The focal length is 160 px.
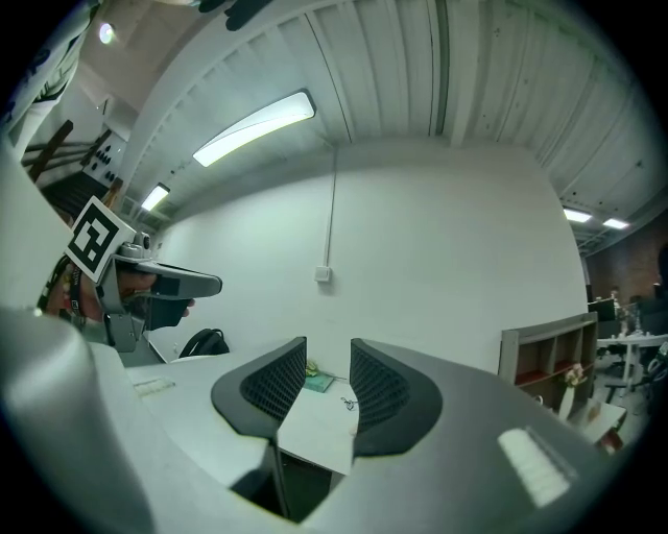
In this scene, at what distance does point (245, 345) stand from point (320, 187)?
1.291 m

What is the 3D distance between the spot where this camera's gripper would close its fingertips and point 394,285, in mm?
763

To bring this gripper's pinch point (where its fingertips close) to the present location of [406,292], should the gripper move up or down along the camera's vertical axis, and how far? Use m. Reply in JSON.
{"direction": "down", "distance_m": 0.099}

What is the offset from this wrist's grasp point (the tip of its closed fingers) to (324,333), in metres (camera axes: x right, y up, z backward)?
(-0.035, -0.334, -0.718)

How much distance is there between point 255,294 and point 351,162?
1.258 metres

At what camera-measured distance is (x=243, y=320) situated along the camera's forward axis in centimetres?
101.4

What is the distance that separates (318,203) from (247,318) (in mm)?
968

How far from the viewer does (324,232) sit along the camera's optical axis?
3.336 feet

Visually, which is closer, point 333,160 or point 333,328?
point 333,328

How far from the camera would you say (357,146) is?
1189 mm

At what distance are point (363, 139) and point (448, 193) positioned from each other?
889 mm

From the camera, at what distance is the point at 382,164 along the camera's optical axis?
1.047m

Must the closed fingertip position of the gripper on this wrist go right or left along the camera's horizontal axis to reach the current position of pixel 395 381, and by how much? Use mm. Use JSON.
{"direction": "right", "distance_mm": 37}

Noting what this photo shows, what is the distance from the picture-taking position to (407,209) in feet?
2.909

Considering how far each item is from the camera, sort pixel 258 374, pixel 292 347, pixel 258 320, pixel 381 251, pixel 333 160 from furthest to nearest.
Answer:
pixel 333 160 → pixel 258 320 → pixel 381 251 → pixel 292 347 → pixel 258 374

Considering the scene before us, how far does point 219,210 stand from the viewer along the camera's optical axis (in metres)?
1.572

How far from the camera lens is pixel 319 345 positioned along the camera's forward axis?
81.0cm

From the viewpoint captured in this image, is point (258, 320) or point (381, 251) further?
point (258, 320)

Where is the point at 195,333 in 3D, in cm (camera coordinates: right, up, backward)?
(-129.2, -66.9, -115.2)

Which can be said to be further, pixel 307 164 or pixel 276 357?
pixel 307 164

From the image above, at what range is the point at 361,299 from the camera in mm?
820

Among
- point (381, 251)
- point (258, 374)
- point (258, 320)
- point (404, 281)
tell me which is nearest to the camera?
point (258, 374)

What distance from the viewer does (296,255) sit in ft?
3.381

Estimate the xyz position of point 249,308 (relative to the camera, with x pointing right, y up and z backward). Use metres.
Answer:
(-0.579, -0.322, -1.027)

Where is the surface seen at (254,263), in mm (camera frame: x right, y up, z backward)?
(-590, -3, -1133)

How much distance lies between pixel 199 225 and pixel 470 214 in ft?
8.814

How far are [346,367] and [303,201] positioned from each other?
3.751ft
